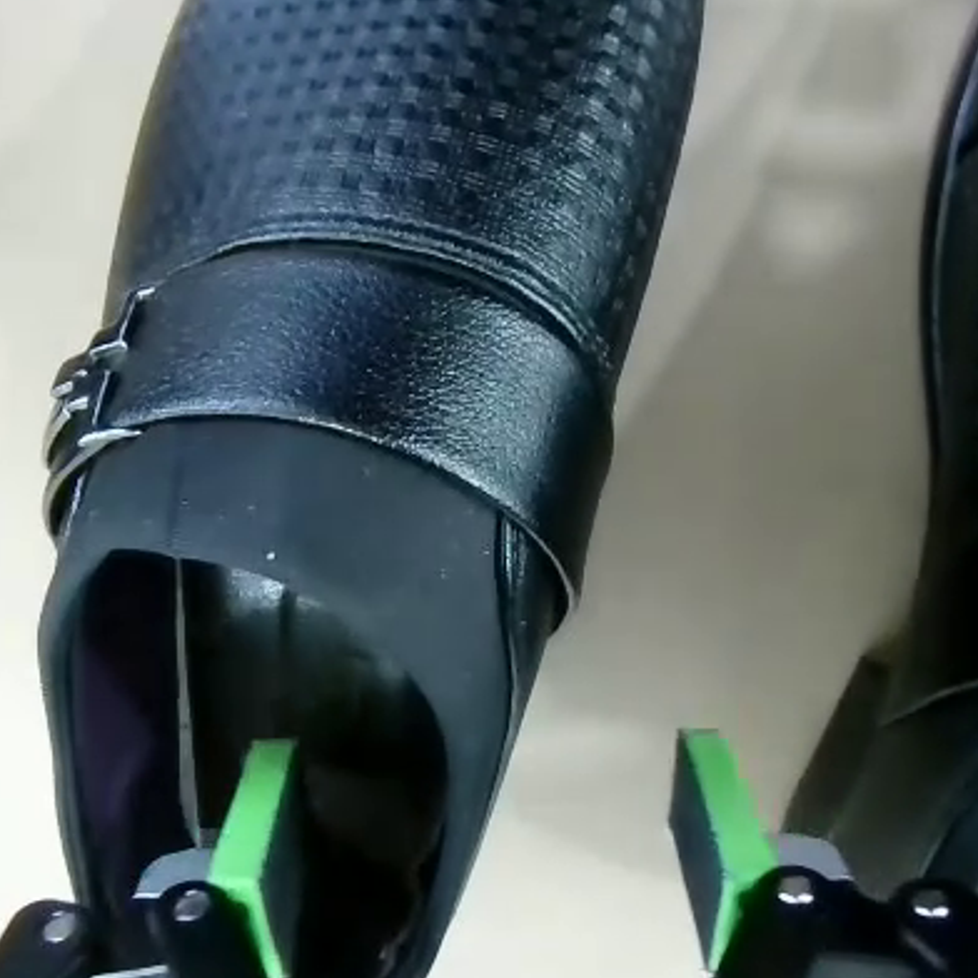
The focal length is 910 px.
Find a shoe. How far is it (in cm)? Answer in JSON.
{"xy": [333, 435], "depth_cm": 10.0}
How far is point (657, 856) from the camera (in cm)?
22.2
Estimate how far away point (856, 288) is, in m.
0.170
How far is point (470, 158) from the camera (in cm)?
11.4
